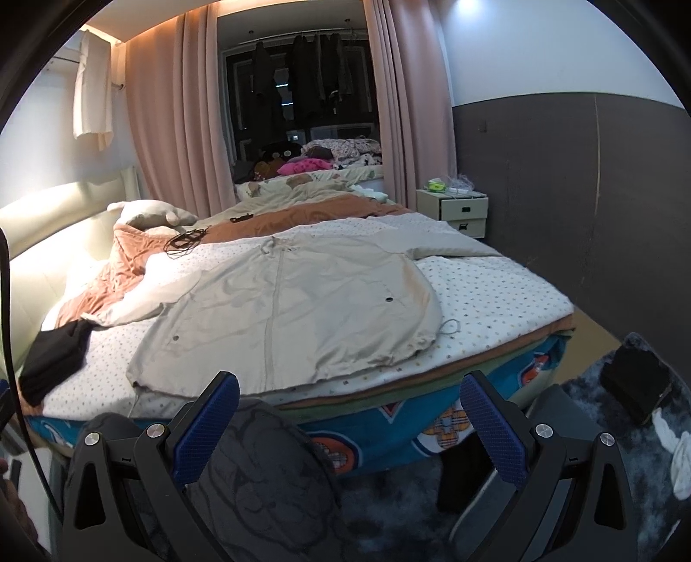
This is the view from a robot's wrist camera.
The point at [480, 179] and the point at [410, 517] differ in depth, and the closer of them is the point at [410, 517].
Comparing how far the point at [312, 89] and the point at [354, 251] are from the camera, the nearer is the point at [354, 251].
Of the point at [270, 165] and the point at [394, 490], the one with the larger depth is the point at [270, 165].
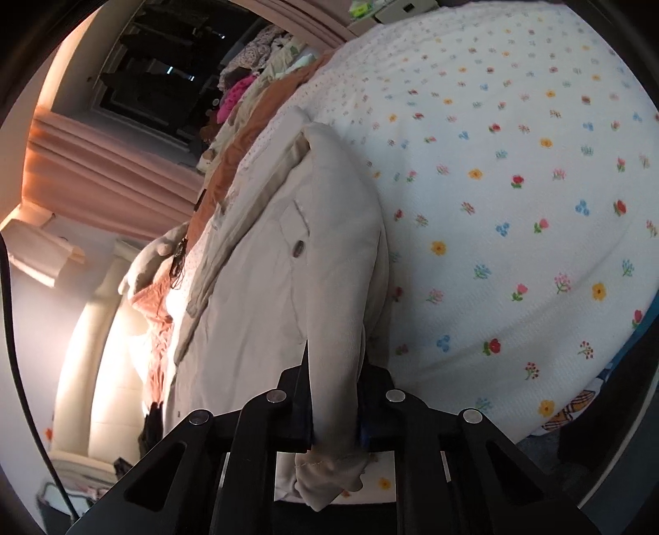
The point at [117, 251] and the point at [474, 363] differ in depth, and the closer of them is the point at [474, 363].
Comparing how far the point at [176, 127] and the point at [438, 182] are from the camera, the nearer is the point at [438, 182].
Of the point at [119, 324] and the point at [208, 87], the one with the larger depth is the point at [208, 87].
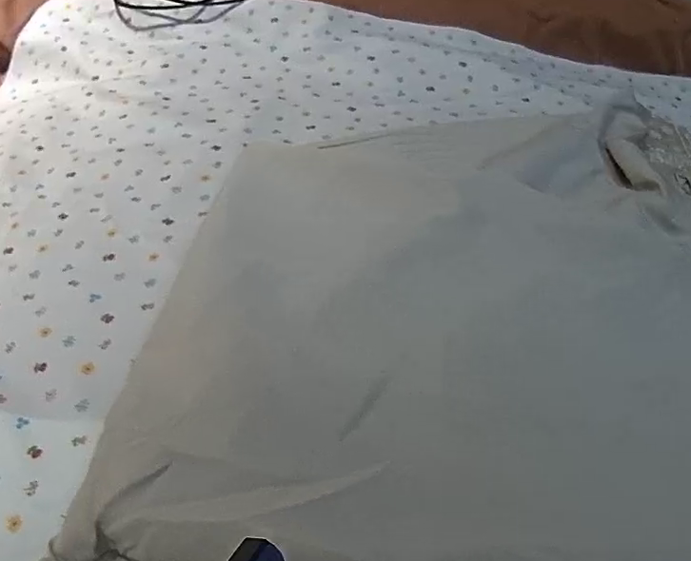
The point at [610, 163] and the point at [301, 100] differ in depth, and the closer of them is the point at [610, 163].
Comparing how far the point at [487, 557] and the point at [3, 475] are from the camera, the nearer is the point at [487, 557].
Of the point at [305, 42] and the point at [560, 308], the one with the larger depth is the point at [305, 42].
